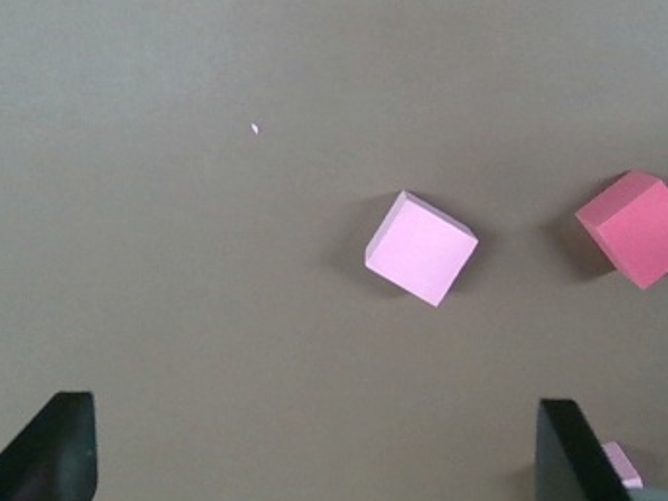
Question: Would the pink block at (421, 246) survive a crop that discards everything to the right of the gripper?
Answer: no

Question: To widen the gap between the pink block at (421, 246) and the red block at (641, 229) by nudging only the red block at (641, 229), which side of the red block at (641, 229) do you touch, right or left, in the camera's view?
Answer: left

